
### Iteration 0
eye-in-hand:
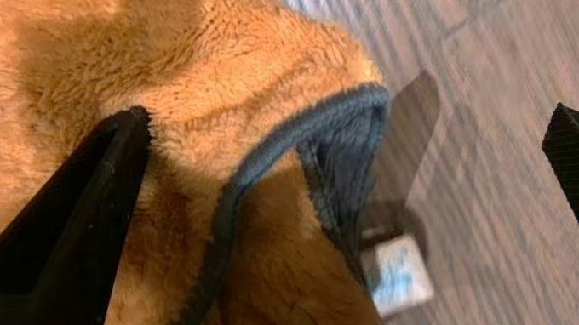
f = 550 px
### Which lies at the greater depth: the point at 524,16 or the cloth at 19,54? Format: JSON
{"result": "point at 524,16"}

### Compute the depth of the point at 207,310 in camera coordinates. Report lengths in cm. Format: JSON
{"result_cm": 12.7}

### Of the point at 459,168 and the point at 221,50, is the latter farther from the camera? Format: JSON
{"result": false}

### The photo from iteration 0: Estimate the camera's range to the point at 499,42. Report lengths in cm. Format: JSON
{"result_cm": 17.9}

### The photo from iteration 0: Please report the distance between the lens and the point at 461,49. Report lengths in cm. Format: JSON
{"result_cm": 17.5}


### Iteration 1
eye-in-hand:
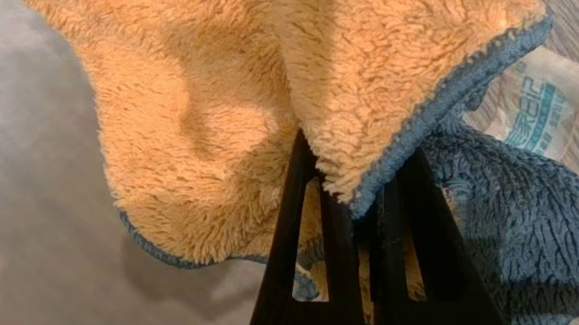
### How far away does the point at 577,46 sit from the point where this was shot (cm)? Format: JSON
{"result_cm": 25.3}


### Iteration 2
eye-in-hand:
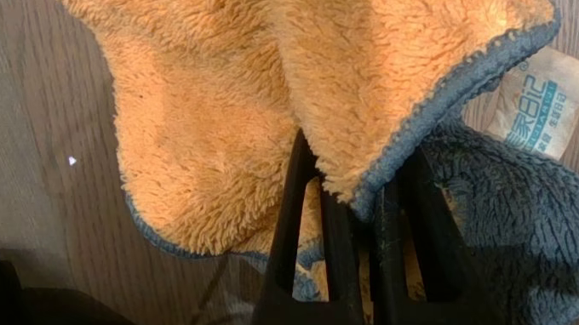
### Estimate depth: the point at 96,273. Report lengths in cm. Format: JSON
{"result_cm": 53.2}

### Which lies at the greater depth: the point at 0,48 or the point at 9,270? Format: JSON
{"result": "point at 9,270"}

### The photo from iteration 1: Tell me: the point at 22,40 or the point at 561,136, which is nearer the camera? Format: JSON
{"result": "point at 22,40"}

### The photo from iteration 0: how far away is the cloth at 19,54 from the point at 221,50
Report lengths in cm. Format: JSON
{"result_cm": 4.2}

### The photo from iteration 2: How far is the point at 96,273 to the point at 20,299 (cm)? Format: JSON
{"result_cm": 8.0}

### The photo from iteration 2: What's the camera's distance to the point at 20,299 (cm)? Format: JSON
{"result_cm": 53.7}

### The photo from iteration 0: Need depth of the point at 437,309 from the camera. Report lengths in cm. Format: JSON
{"result_cm": 19.9}

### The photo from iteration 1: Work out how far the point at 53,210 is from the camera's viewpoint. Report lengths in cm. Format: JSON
{"result_cm": 23.4}

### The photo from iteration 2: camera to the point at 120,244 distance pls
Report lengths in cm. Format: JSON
{"result_cm": 51.8}

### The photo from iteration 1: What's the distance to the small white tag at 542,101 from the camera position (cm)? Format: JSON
{"result_cm": 24.2}

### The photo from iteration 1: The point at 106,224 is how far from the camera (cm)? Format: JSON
{"result_cm": 23.8}

